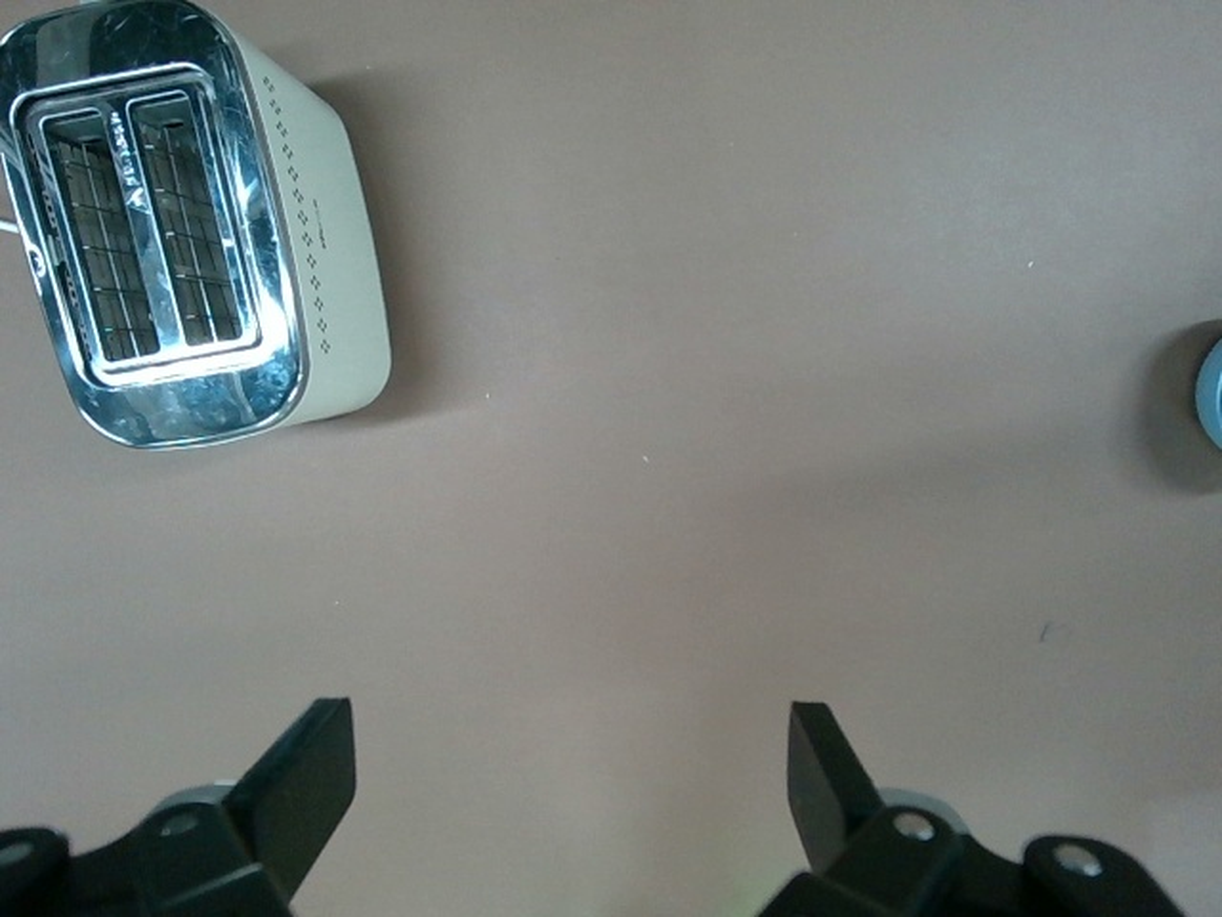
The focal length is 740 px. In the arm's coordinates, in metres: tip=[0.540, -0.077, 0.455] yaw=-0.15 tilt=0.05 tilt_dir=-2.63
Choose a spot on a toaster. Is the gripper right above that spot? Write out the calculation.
Toaster: at (182, 220)
Going straight down, the gripper lands at: (627, 475)
Error right in the image: about -0.261 m
Error up in the image: about 0.182 m
Image right, in the arm's axes = (cos(yaw), sin(yaw)) = (cos(-0.15), sin(-0.15)) = (0.989, -0.149)
Image up, in the arm's axes = (-sin(yaw), cos(yaw)) = (0.149, 0.989)
Move = error right * image right + error up * image up = -0.261 * (0.989, -0.149) + 0.182 * (0.149, 0.989) = (-0.231, 0.219) m
Target = tip + move = (0.540, -0.077) + (-0.231, 0.219) = (0.309, 0.142) m
Distance to move = sqrt((-0.231)^2 + 0.219^2) = 0.318 m
Lined up (within 0.02 m)? 0.318 >= 0.02, so no
